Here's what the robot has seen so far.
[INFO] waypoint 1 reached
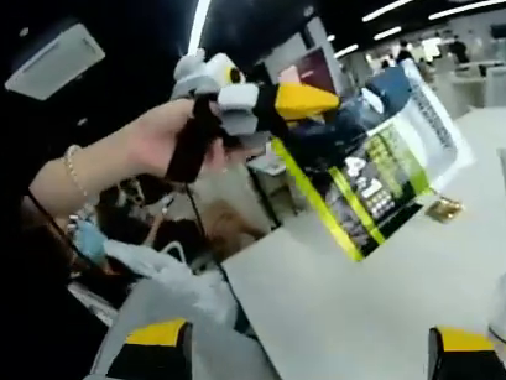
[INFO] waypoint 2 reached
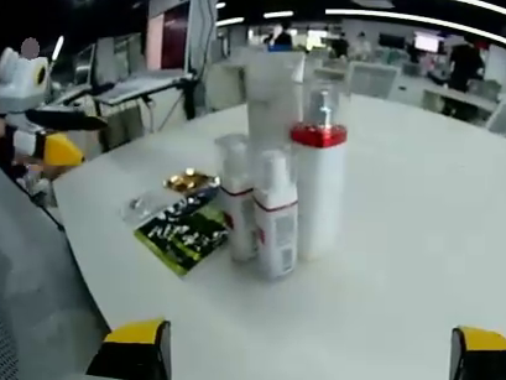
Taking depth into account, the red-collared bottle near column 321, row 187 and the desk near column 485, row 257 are 0.229 m apart.
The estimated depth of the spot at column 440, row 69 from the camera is 2.526 m.
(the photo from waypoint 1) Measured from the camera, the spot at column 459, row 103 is 1.832 m away.
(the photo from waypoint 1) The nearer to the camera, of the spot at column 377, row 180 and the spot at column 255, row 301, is the spot at column 377, row 180.
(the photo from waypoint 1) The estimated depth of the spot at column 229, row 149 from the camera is 0.259 m.
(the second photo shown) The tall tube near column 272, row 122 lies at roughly 0.217 m from the camera.
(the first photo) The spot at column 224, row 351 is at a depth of 0.261 m.
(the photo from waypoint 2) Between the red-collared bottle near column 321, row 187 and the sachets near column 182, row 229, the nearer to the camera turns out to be the red-collared bottle.
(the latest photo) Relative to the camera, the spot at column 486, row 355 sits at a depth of 0.048 m.
